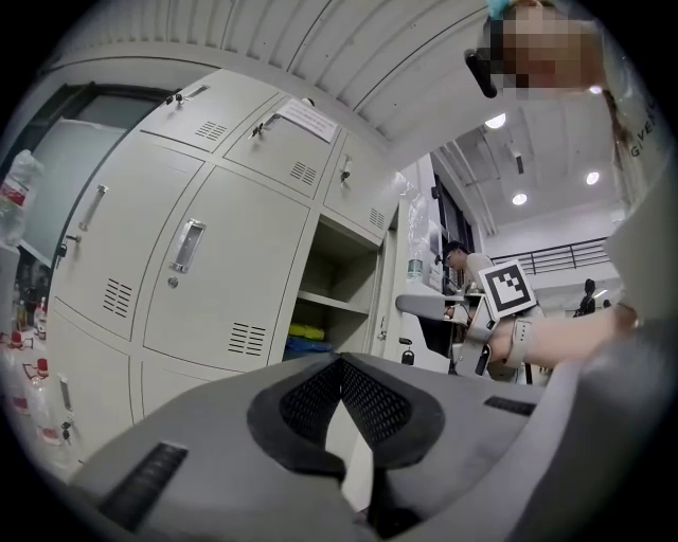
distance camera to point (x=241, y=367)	27 centimeters
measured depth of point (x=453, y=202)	421 centimeters
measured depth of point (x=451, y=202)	415 centimeters
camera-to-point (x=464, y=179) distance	363 centimeters
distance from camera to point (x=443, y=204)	320 centimeters
